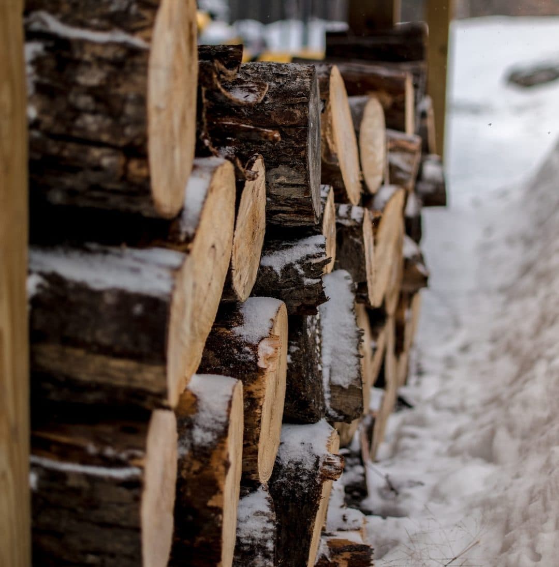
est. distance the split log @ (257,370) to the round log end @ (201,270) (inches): 6.5
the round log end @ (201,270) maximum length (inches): 8.8
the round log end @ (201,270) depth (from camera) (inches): 36.5
